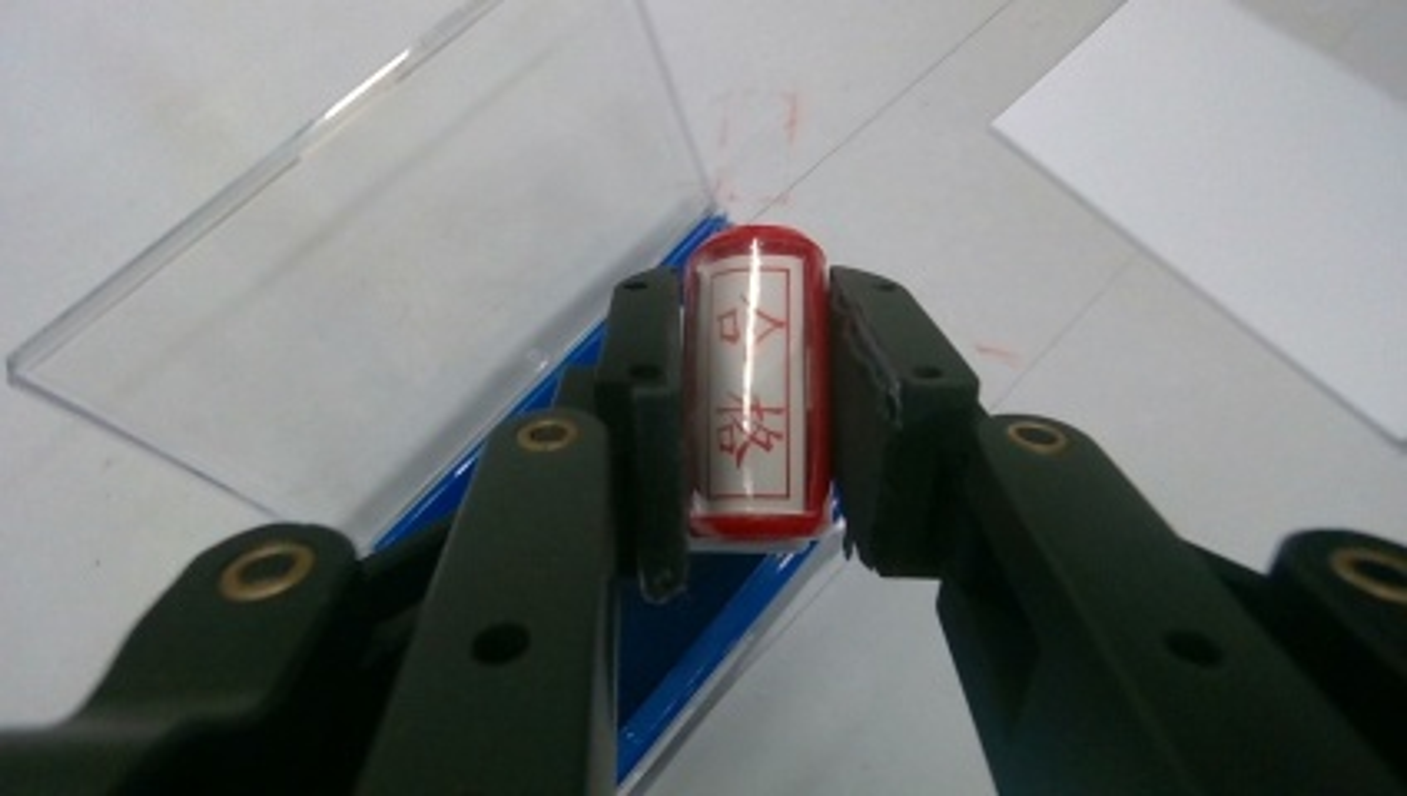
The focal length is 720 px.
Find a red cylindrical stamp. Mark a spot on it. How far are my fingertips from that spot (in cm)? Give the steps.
Where the fingertips would meet: pixel (735, 367), depth ~ 10.8 cm
Red cylindrical stamp: pixel (754, 280), depth ~ 10.7 cm
Forward = object depth - fingertip depth = 10.7 - 10.8 = -0.1 cm
Right of the fingertips ~ 0.3 cm
Down from the fingertips ~ -1.3 cm
Distance = sqrt(forward**2 + right**2 + down**2) = sqrt((-0.1)**2 + 0.3**2 + (-1.3)**2) = 1.3 cm
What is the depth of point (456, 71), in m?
0.246
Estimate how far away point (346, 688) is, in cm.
6.2
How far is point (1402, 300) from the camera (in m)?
0.219
